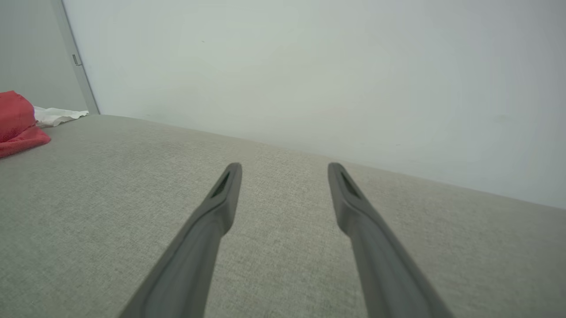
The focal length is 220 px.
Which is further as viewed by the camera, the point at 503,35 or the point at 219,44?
the point at 219,44

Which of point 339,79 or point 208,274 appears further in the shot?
point 339,79

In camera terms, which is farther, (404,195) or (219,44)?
(219,44)

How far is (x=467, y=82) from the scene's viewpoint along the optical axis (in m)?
0.37

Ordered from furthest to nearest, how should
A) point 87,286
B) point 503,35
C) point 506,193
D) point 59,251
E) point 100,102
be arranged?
1. point 100,102
2. point 506,193
3. point 503,35
4. point 59,251
5. point 87,286

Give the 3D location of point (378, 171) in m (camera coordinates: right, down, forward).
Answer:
(0.139, 0.020, 0.311)

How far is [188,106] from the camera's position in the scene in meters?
0.63

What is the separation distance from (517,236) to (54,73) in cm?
114.2

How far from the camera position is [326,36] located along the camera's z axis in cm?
42.4

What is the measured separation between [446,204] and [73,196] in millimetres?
412

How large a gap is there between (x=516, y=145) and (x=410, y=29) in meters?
0.29

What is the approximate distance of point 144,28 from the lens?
0.57m

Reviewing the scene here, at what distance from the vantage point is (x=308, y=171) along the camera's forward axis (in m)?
0.29

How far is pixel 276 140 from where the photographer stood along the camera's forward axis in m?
0.56

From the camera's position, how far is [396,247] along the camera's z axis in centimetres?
6.4

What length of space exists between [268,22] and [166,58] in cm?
32.2

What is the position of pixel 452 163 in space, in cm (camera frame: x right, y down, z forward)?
(34.9, 1.1, 43.6)

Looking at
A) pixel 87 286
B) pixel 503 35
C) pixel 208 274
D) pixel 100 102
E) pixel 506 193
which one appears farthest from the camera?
pixel 100 102

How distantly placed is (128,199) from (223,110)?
40.8 cm

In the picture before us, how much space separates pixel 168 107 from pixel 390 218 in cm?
68.1

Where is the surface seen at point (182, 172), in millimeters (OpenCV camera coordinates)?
(-126, 19, 268)

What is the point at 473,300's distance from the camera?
14.4 centimetres

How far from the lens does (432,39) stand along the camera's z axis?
1.200ft
